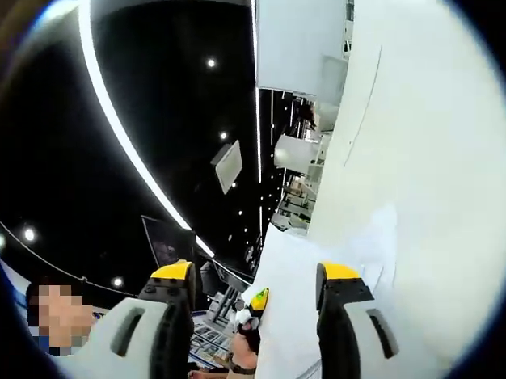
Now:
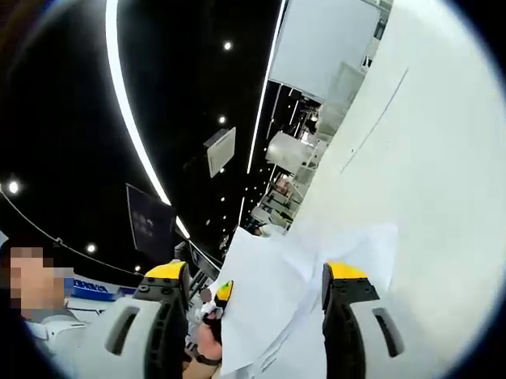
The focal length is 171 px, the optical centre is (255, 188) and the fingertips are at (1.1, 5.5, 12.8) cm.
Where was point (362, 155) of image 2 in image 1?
[359, 145]
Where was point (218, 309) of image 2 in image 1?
[254, 319]
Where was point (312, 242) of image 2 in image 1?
[330, 237]
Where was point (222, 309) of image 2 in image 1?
[258, 319]
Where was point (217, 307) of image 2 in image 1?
[253, 317]
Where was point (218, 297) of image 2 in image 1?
[253, 307]
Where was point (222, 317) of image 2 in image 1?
[259, 327]
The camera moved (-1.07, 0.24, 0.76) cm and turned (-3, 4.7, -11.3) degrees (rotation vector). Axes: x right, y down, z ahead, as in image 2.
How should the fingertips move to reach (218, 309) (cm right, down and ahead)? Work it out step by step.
Same point in image 1: (254, 319)
Lens distortion: too large to triangulate
Depth ≈ 28.1 cm
Right of the camera ≈ -7.5 cm
Down from the camera ≈ 24.7 cm
From the fingertips = (right, down, depth) - fingertips = (-7.5, 24.7, 28.1) - (1.1, 5.5, 12.8) = (-8.6, 19.2, 15.3) cm
Would closing now pinch that exact spot? no
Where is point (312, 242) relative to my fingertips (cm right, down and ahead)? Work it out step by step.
Same point in image 1: (330, 237)
Lens distortion: small
With the camera's turn undone = (330, 237) rotated by (3, -4.7, 11.3) degrees = (303, 238)
Parallax in x = 303 - 312 = -9 px, too small to triangulate
Depth ≈ 30.7 cm
Right of the camera ≈ 11.1 cm
Down from the camera ≈ 10.3 cm
From the fingertips = (right, down, depth) - fingertips = (11.1, 10.3, 30.7) - (1.1, 5.5, 12.8) = (10.0, 4.8, 17.9) cm
Would closing now pinch that exact spot? no
